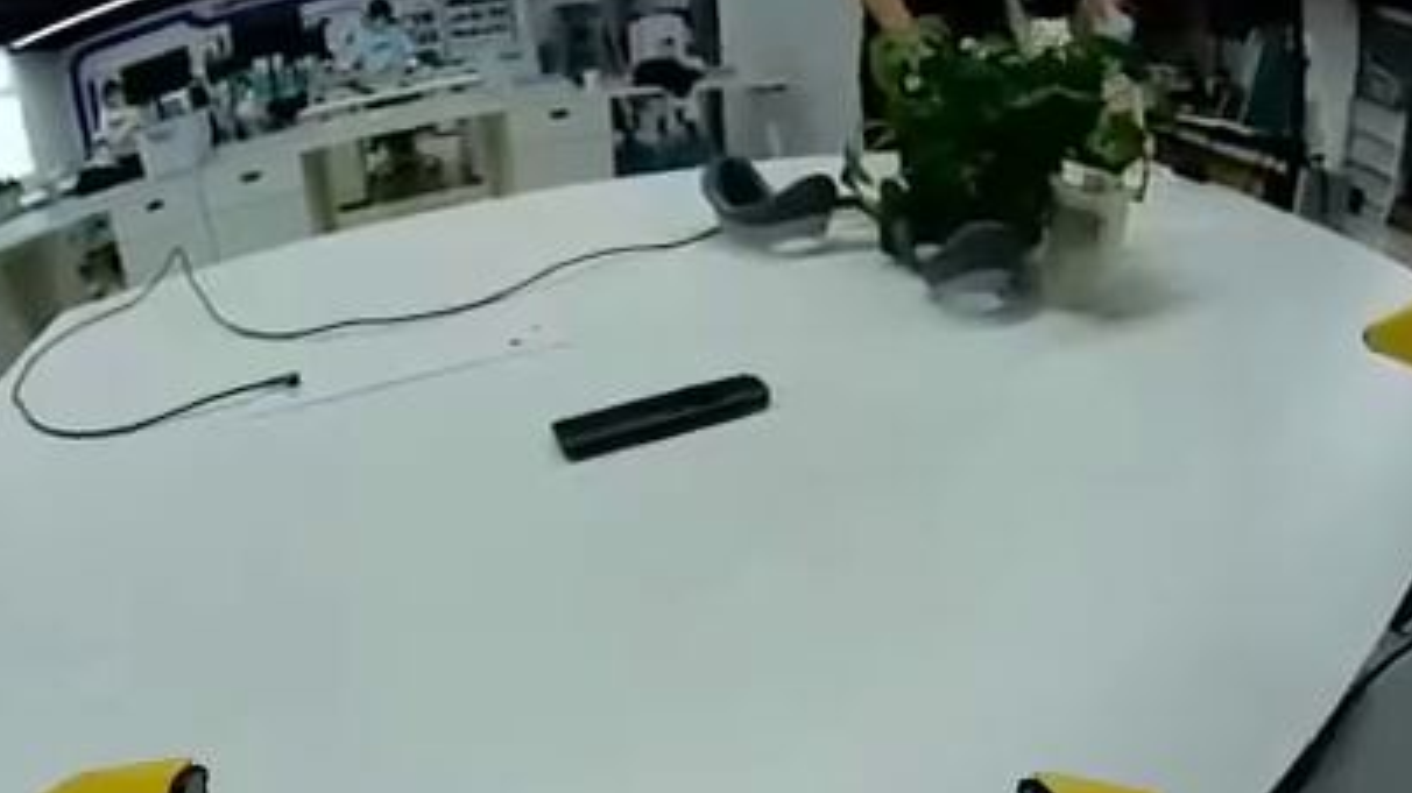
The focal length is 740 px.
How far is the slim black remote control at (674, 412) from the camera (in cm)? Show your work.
Real span ≈ 15.4 cm
Edges: (555, 445), (768, 388)
Span in the image = √((768 − 555)² + (445 − 388)²) = 220 px
Distance from the camera = focal length × real span ÷ span in the image = 740 × 15.4 ÷ 220 = 51.8 cm
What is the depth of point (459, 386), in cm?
57.1
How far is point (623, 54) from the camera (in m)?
3.160
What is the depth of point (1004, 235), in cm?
59.4
